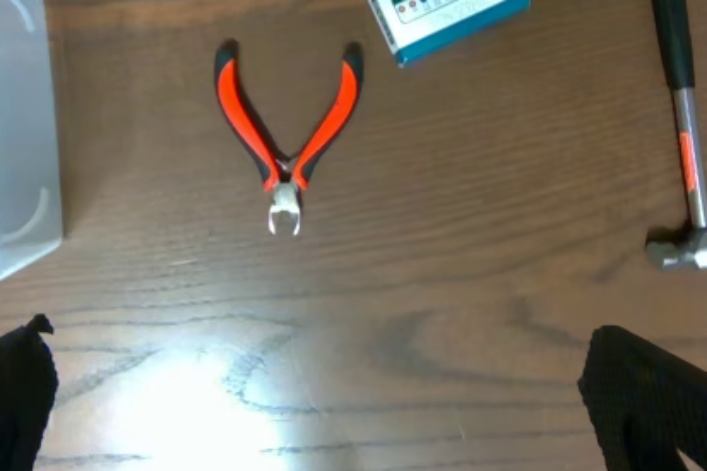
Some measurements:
Operator: Putting the hammer at pixel (704, 254) and the pliers at pixel (286, 177) in a lunchbox without changing their sideways order in the image, on which side does the pliers at pixel (286, 177) end up: left or right?
Robot: Left
Operator: Which side of the hammer at pixel (704, 254), right or left in the image, would need padding to protect it from a sideways knock against the pliers at pixel (286, 177)?
Robot: Left
